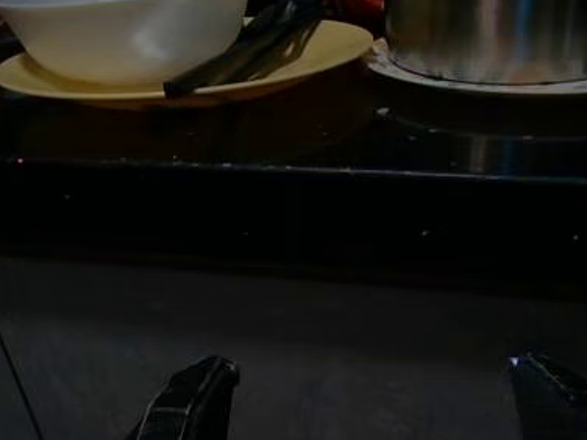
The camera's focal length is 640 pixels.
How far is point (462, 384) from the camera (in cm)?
31.8
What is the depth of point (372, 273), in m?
0.30
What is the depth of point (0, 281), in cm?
36.5
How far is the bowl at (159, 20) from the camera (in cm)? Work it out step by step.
Real size: about 12.4 cm
Endpoints: (17, 36), (244, 11)
Size in pixels = sqrt((244 - 17)^2 + (36 - 11)^2) = 228 px
Depth = focal length * real size / size in pixels = 640 * 12.4 / 228 = 34.8 cm
